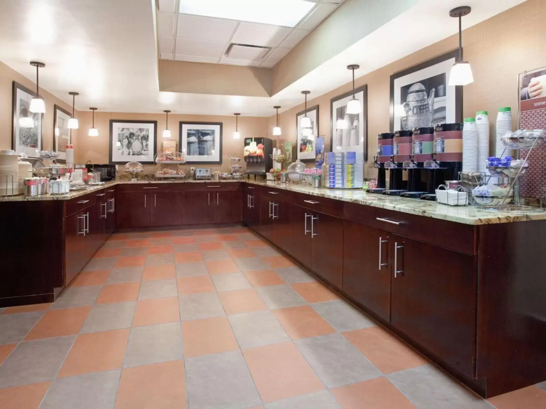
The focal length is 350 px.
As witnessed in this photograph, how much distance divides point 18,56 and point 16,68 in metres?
0.51

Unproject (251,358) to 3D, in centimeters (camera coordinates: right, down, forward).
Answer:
(-13, 92, 209)

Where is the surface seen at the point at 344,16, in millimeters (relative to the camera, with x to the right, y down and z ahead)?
(676, -1778, 3324)

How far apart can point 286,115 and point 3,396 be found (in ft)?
19.4

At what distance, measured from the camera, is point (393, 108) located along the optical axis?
359 centimetres

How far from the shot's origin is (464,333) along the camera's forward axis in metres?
1.75

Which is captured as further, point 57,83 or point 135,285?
point 57,83

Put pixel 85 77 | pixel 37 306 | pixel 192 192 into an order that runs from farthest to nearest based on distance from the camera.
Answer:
pixel 192 192, pixel 85 77, pixel 37 306

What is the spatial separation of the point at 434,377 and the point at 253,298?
1.57m

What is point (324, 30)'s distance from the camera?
376cm

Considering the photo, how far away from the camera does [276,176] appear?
5981 mm

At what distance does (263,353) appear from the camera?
2.15 metres

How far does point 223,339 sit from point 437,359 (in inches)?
51.5

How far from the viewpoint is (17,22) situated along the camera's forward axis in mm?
2764

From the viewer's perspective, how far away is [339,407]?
5.42ft

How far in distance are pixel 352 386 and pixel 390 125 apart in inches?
105

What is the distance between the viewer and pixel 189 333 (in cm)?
241

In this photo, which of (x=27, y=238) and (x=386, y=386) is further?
(x=27, y=238)

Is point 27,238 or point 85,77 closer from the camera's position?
point 27,238

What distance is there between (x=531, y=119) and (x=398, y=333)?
159cm

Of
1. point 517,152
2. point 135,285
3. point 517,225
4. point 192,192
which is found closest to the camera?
point 517,225

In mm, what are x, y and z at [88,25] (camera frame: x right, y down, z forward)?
(-1504, -1459, 2863)

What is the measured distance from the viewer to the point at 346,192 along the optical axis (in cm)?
347
